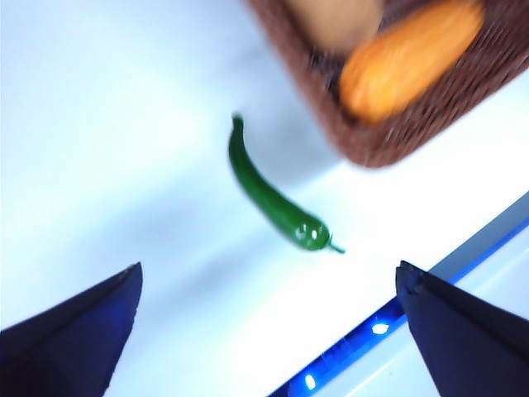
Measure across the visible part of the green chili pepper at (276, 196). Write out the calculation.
Physical size ≈ 14.0 cm
Edge pixels: (230, 137), (317, 250)
Size in pixels = sqrt((317 - 230)^2 + (250 - 137)^2) = 143 px
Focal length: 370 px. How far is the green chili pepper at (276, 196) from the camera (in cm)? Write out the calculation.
Depth = focal length * physical size / size in pixels = 370 * 14.0 / 143 = 36.2 cm
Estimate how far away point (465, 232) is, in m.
0.372
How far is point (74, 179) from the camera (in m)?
0.356
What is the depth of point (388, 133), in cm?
27.7
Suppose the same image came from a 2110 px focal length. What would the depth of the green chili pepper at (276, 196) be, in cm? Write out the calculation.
Depth = focal length * physical size / size in pixels = 2110 * 14.0 / 143 = 206.6 cm
